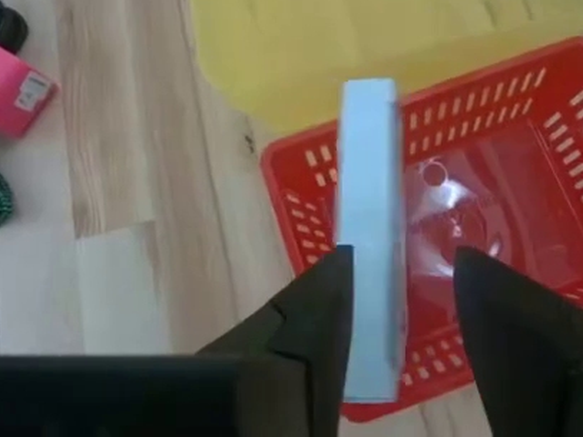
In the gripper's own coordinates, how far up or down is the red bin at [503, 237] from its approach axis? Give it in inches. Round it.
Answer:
down 2 in
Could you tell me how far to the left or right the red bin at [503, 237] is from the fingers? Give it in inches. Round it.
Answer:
right 2 in
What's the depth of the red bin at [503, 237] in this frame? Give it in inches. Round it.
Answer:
approx. 9 in
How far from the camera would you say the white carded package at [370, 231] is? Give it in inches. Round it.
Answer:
approx. 4 in
